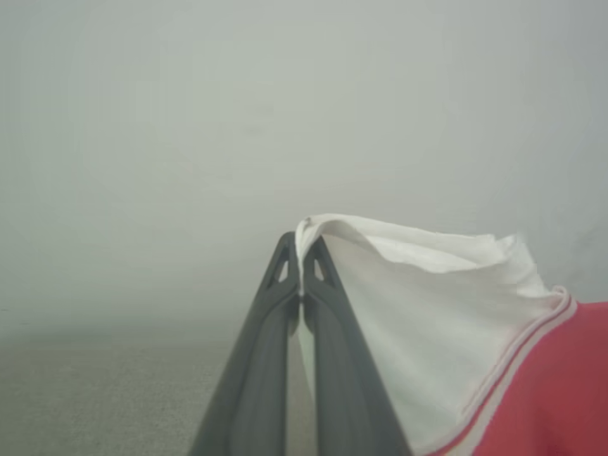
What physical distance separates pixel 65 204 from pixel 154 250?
0.460 feet

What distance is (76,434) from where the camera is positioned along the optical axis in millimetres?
265

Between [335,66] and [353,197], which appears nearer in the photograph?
[335,66]

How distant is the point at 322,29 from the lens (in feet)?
1.289

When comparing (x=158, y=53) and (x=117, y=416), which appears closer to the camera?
(x=117, y=416)

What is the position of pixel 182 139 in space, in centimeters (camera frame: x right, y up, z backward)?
(-17.1, 12.4, -43.1)

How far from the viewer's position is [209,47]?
15.28 inches

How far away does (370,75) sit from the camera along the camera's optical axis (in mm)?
423

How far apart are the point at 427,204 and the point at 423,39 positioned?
0.250 meters

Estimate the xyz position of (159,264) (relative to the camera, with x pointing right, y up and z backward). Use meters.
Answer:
(-0.236, -0.059, -0.509)

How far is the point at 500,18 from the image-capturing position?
409 millimetres

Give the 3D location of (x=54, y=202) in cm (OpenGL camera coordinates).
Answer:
(-36.4, 3.7, -44.8)

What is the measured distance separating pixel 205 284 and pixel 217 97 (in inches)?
11.93

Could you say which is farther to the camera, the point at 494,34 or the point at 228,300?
the point at 228,300

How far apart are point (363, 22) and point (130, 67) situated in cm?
30.8

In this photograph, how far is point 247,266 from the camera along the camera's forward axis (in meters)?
0.529

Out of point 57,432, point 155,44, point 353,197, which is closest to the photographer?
point 57,432

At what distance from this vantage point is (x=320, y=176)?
0.476 m

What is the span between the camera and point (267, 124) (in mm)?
436

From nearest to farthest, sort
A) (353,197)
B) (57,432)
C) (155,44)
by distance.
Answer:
(57,432), (155,44), (353,197)

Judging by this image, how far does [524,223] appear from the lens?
56.4 centimetres

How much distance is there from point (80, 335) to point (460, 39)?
63.3cm

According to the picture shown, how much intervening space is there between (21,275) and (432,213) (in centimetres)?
68.5
